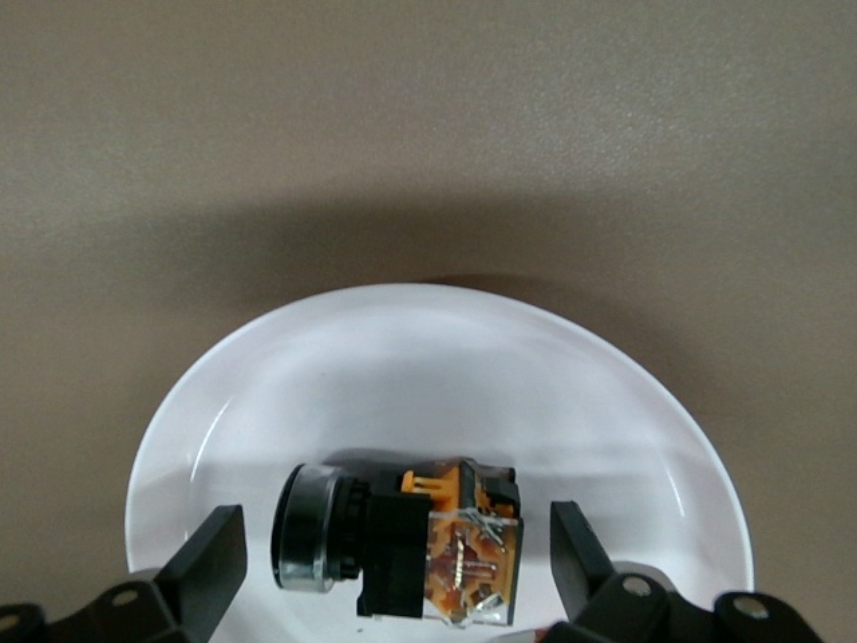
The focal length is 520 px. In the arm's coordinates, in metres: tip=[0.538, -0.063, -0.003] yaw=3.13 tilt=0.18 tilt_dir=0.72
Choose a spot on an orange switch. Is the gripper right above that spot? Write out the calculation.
Orange switch: pixel (403, 543)
Where the gripper would land: (397, 512)
Error right in the picture ≈ 0.007 m
Error up in the picture ≈ 0.006 m, after correcting for the viewing angle (in raw pixels, the point is below the landing spot)
Picture right, in the arm's axes = (cos(yaw), sin(yaw)) = (cos(3.13), sin(3.13)) = (-1.000, 0.012)
Picture up, in the arm's axes = (-sin(yaw), cos(yaw)) = (-0.012, -1.000)
Move = error right × picture right + error up × picture up = 0.007 × (-1.000, 0.012) + 0.006 × (-0.012, -1.000) = (-0.007, -0.006) m
Goal = tip + move = (0.538, -0.063) + (-0.007, -0.006) = (0.531, -0.069) m
Distance to move = √((-0.007)² + (-0.006)²) = 0.009 m
Lined up (within 0.02 m)? 0.009 < 0.02, so yes
